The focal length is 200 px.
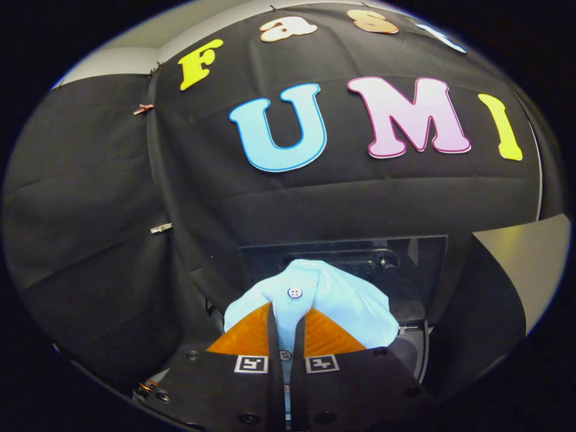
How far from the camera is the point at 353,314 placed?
0.398 feet

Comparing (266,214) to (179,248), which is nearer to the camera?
(266,214)

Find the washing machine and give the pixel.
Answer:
(416, 258)

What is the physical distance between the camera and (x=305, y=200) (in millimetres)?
660

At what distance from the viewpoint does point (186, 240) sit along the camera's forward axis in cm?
90.2

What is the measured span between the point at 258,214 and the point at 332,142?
0.40 metres

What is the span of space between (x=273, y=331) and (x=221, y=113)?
806 millimetres

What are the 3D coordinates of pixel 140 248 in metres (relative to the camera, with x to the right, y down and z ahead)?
(-0.702, 0.166, 0.733)

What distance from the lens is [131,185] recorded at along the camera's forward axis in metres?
0.71

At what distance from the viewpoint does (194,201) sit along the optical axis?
0.83m

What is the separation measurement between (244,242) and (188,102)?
2.599ft

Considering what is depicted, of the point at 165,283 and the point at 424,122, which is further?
the point at 165,283

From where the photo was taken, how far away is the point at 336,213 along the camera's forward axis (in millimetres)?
638

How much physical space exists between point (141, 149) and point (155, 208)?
0.37 meters

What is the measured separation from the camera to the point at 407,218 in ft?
1.82

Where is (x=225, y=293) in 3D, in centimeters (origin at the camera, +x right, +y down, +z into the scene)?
(-34.4, 48.8, 96.8)

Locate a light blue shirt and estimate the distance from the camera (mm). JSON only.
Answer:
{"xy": [319, 300], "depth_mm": 133}

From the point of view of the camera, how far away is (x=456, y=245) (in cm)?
50.3
